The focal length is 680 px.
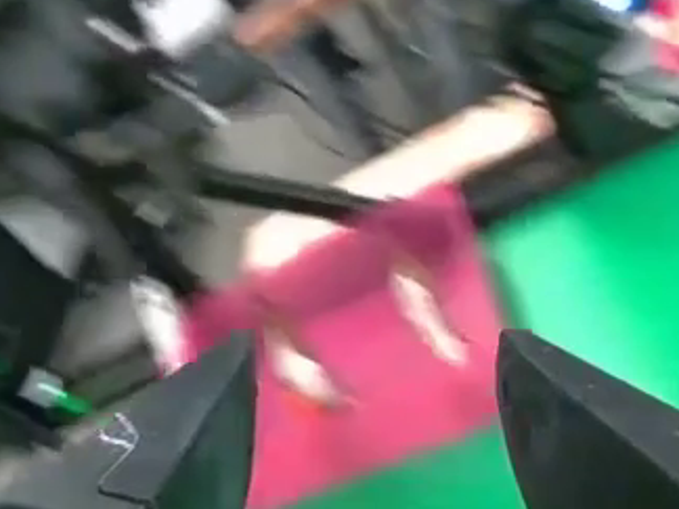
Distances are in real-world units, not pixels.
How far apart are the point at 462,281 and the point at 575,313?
8.9cm

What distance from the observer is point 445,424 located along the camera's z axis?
0.41 m

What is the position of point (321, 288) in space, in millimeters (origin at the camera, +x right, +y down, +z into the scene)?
(-15, 27, 560)

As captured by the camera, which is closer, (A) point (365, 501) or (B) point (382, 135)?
(A) point (365, 501)

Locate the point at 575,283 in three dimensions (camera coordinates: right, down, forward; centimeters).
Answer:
(16.0, 2.0, 46.6)

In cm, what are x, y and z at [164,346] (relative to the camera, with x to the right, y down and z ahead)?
(-14.5, 7.6, 56.5)

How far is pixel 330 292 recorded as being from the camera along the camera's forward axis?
1.842 ft

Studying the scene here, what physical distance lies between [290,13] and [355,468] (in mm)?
1283

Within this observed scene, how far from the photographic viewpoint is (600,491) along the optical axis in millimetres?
77

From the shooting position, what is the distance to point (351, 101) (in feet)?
5.41

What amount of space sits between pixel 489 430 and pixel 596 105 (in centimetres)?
25.0

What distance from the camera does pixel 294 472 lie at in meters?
0.43

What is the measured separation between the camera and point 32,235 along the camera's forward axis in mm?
2885

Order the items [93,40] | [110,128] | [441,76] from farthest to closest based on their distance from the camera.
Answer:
1. [441,76]
2. [110,128]
3. [93,40]

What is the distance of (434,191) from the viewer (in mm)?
513

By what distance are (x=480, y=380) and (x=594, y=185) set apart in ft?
0.71

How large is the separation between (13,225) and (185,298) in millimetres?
2584

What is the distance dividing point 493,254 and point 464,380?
172mm

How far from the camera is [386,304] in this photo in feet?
1.77

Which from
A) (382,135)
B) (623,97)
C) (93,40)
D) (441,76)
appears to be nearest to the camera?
(93,40)

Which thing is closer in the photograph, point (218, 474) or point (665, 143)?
point (218, 474)

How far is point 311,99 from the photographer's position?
5.425 feet

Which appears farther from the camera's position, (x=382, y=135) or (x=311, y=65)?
(x=382, y=135)
